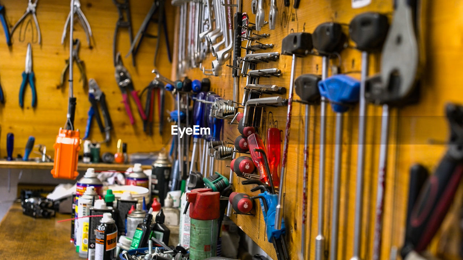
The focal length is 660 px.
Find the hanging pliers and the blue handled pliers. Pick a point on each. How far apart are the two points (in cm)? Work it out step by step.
Hanging pliers: at (127, 87), depth ≈ 235.7 cm
Blue handled pliers: at (28, 78), depth ≈ 228.5 cm
Difference in the image plane ≈ 33.2 cm
Depth difference = 235.7 − 228.5 = 7.2 cm
Distance = √(difference in the image plane² + depth difference²) = √(33.2² + 7.2²) = 34.0 cm
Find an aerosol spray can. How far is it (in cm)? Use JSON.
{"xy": [80, 192], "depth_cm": 168.8}
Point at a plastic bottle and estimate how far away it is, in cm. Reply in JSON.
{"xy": [161, 228], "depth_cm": 154.7}
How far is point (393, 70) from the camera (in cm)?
95.8
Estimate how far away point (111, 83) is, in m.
2.360
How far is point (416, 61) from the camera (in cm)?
93.5
